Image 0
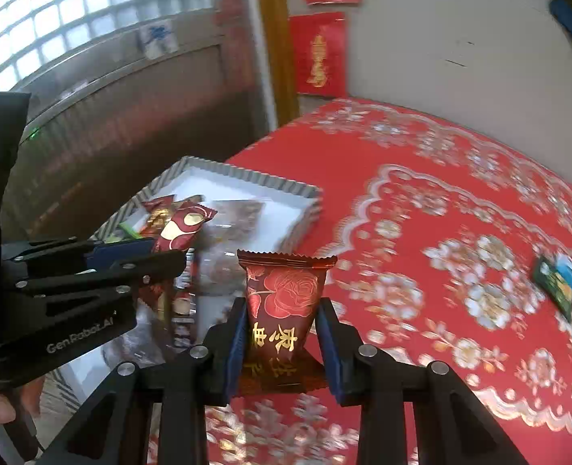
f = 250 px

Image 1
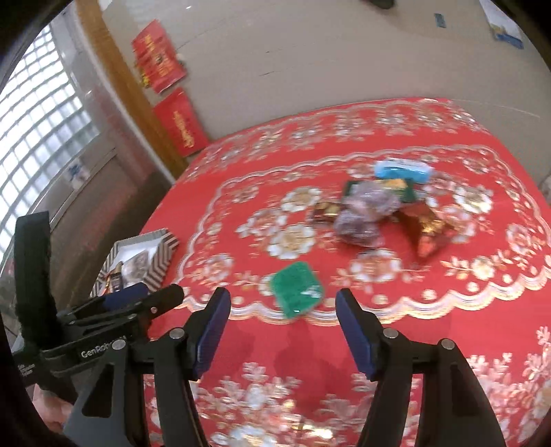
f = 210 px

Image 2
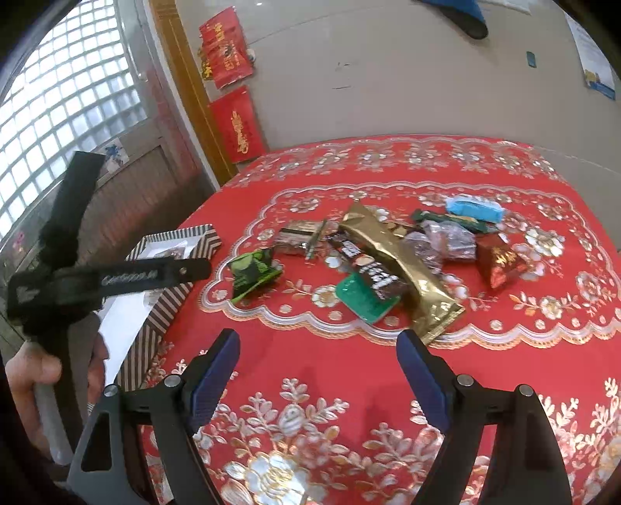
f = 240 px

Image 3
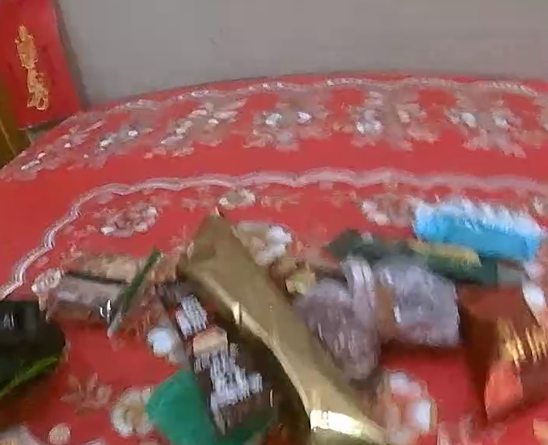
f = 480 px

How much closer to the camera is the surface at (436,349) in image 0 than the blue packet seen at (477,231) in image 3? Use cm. 10.6
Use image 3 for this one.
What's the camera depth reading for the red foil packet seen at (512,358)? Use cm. 17.4
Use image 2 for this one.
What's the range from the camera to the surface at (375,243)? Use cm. 21.8
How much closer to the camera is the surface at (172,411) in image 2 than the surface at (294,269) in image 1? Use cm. 15.6
